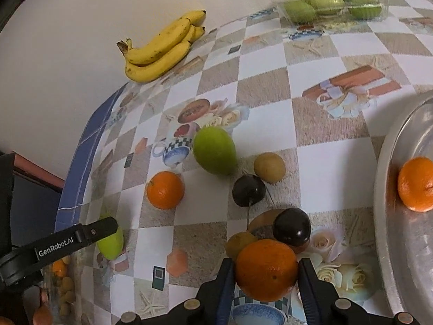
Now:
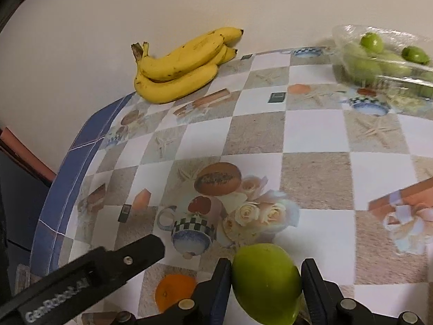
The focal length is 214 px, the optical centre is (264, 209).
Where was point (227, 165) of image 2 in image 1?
[200, 100]
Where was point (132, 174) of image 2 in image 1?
[132, 133]
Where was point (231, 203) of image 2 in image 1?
[202, 121]
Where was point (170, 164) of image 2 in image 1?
[160, 115]
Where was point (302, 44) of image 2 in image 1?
[255, 10]
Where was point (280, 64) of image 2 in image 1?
[238, 28]
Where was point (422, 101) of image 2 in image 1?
[356, 22]
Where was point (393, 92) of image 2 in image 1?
[328, 22]
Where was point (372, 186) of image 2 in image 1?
[305, 81]
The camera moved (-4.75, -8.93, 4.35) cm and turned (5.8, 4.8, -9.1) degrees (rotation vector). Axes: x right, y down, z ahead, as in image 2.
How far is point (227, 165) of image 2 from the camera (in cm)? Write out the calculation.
Match in image 1: (200, 100)
Lens distortion: too large to triangulate
Depth: about 21.5 cm
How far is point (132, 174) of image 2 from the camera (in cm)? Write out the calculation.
Match in image 1: (132, 133)
Lens distortion: too large to triangulate
Depth: about 25.2 cm
